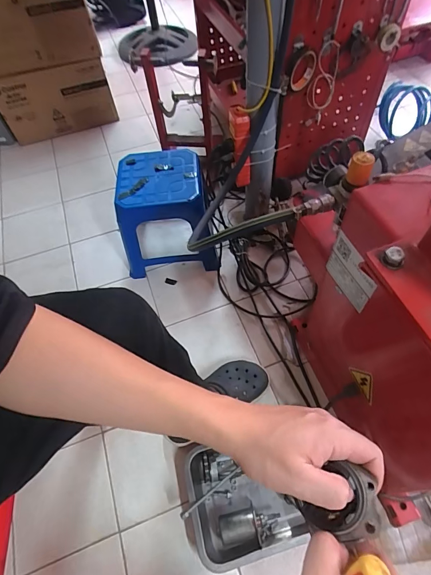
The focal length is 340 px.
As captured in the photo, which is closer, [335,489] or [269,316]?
[335,489]

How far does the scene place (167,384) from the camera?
0.957ft

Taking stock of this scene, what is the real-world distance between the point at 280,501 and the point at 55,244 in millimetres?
994

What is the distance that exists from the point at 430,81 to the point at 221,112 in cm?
114.2

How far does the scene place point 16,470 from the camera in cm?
36.2

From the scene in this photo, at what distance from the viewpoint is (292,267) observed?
3.334 feet

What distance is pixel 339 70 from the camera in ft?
2.84

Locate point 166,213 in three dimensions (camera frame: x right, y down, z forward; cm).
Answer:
(-11.8, -18.4, 84.6)

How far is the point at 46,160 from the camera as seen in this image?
1.41 m

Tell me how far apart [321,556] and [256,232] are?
90.9cm

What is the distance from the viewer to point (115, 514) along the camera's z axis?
0.72 meters

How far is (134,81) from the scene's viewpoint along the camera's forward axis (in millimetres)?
1684

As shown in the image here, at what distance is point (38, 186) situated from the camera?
53.79 inches

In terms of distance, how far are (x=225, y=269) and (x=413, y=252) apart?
70.0 cm

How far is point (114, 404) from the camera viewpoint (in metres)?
0.28

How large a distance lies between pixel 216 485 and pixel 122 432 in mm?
239

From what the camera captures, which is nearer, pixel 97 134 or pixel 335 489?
pixel 335 489

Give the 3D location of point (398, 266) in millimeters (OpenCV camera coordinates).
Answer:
(194, -22, 348)

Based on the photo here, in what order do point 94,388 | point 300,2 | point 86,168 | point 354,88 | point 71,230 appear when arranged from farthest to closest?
point 86,168 > point 71,230 > point 354,88 > point 300,2 > point 94,388

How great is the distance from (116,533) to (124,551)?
1.39 inches

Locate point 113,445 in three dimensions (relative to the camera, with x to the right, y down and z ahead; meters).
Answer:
(-0.225, 0.354, 0.779)

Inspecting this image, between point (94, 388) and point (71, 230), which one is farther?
point (71, 230)

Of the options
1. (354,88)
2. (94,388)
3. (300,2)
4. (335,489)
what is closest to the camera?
(335,489)
